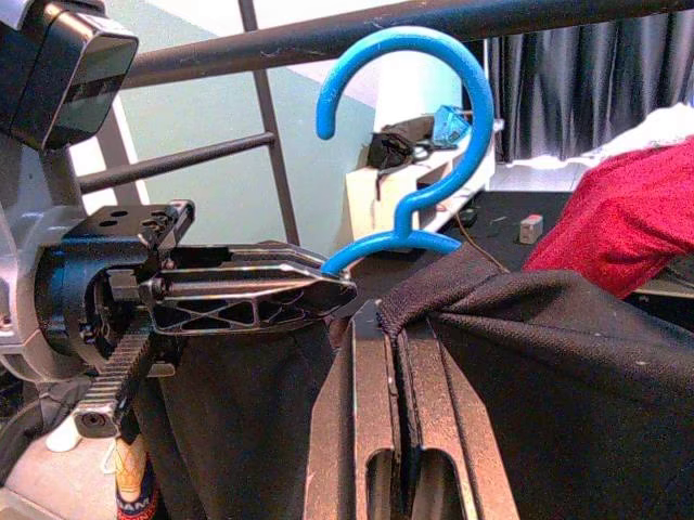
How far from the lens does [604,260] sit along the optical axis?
102.1 centimetres

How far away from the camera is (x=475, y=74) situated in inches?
4.82

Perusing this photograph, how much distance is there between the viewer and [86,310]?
5.20 inches

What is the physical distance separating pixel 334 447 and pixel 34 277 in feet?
0.390

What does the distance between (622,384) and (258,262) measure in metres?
0.110

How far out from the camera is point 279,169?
755 millimetres

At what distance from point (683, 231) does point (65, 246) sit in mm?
1199

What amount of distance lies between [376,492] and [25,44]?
0.447 ft

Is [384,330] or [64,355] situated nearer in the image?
[384,330]

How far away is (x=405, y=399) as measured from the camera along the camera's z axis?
0.075 metres

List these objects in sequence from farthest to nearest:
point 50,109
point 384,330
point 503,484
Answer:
point 50,109, point 384,330, point 503,484

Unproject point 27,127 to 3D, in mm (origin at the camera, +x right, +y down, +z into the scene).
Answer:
(-91, -36, 124)

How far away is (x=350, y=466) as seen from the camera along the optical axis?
0.063 meters

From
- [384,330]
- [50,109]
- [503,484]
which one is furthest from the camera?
[50,109]

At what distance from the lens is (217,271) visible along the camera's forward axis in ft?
0.470

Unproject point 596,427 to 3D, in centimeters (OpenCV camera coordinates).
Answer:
(7.1, 4.9, 12.1)

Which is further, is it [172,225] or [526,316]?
[172,225]

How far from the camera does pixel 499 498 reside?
6.3 cm

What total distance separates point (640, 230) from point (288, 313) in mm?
1117

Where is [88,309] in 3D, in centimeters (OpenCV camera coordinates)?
(-7.9, 1.7, 13.3)

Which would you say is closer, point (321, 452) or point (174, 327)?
point (321, 452)

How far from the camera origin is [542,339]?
101 millimetres

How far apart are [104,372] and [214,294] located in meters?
0.038
